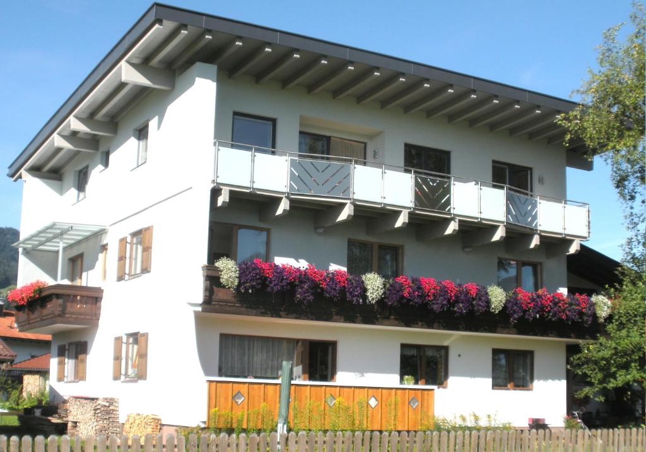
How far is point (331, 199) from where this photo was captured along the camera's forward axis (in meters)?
21.2

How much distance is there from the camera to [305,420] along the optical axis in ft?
62.6

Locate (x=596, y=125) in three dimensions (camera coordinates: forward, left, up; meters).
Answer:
(21.77, -7.06, 2.58)

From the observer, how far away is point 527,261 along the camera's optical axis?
85.9 ft

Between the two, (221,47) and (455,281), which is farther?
(455,281)

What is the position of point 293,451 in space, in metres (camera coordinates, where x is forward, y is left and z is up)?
(12.42, 0.43, -3.32)

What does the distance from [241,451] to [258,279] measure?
7752mm

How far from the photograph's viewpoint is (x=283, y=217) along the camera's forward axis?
22078mm

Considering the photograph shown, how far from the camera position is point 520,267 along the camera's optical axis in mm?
26109

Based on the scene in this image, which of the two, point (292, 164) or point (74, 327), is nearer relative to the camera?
point (292, 164)

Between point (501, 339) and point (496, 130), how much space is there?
254 inches

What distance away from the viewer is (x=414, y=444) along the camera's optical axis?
13930 mm

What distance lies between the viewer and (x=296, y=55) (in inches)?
811

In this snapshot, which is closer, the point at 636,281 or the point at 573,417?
the point at 636,281

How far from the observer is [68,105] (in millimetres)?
26422

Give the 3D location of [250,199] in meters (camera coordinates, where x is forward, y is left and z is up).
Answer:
(21.08, 1.82, 0.67)

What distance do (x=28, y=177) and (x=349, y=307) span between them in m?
17.1

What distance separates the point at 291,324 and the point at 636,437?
904 cm

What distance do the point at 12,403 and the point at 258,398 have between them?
25.9m

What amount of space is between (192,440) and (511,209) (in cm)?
1464

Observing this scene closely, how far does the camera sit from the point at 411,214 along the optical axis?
22.6m
